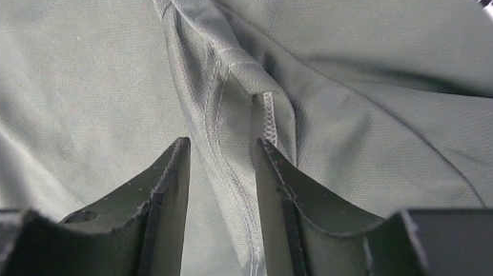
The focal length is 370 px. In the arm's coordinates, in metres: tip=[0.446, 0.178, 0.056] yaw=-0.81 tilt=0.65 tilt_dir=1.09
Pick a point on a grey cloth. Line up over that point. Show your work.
Grey cloth: at (112, 10)
Spot straight below the gripper: (232, 130)
Error right in the picture ≈ -0.068 m
Error up in the picture ≈ 0.051 m
Picture right, in the arm's axes = (cos(yaw), sin(yaw)) = (cos(-0.81), sin(-0.81)) = (0.689, -0.724)
Picture up, in the arm's axes = (-sin(yaw), cos(yaw)) = (0.724, 0.689)
Move = error right × picture right + error up × picture up = -0.068 × (0.689, -0.724) + 0.051 × (0.724, 0.689) = (-0.010, 0.084) m
New position = tip + move = (0.446, 0.178) + (-0.010, 0.084) = (0.436, 0.262) m
Length of the move = √((-0.010)² + 0.084²) = 0.085 m
Already lined up (within 0.02 m)? 0.085 ≥ 0.02, so no
